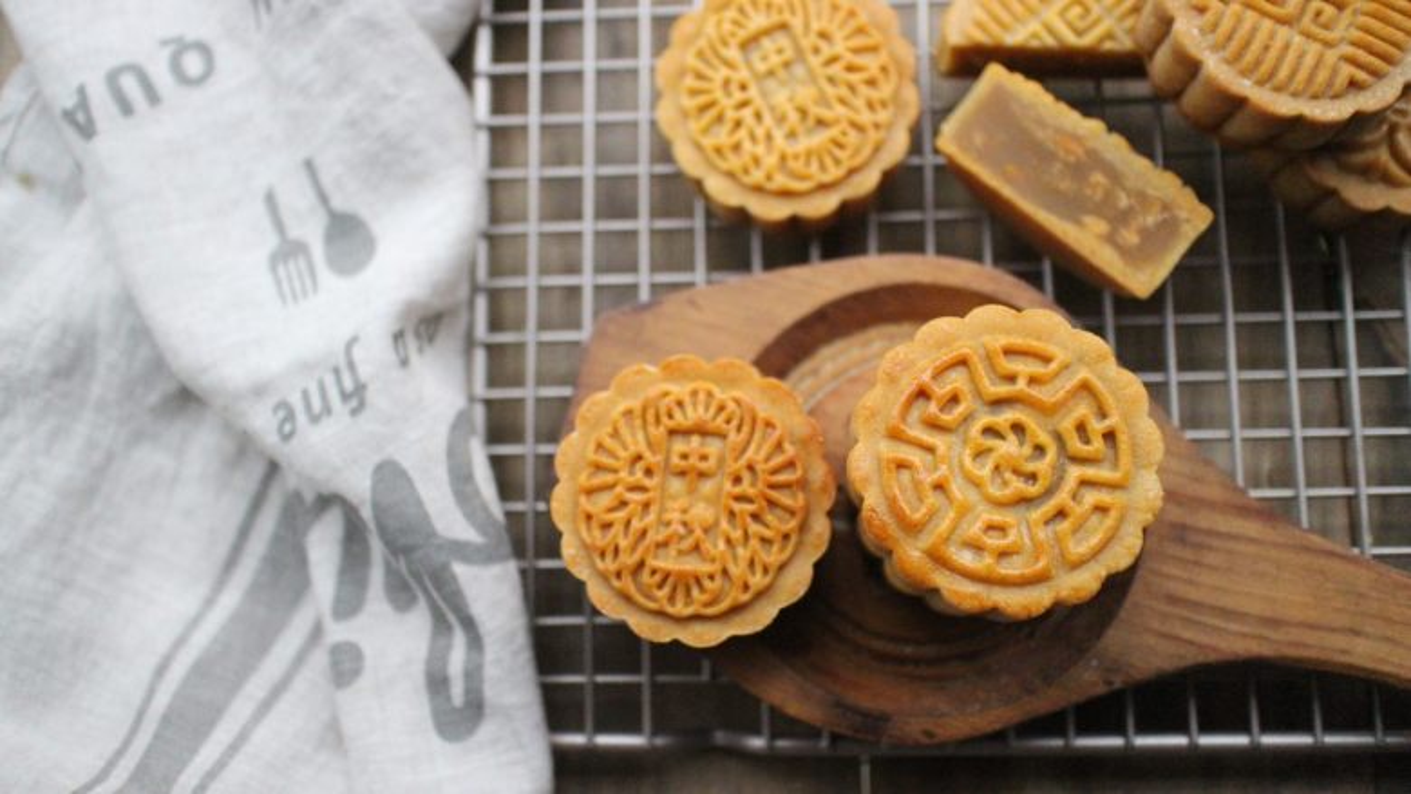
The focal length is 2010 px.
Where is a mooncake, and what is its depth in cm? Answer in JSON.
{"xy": [1003, 465], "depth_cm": 40.3}
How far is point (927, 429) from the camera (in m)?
0.41
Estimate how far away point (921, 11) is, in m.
0.48
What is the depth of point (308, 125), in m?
0.47
